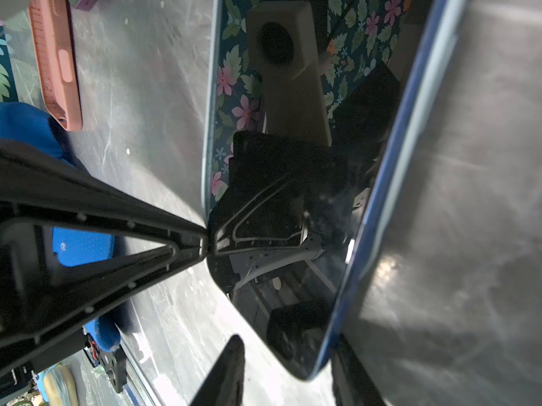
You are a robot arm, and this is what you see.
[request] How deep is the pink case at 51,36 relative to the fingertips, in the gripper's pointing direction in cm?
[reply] 16.6 centimetres
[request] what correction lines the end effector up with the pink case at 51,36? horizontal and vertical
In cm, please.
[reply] Left 17.5 centimetres; up 10.7 centimetres
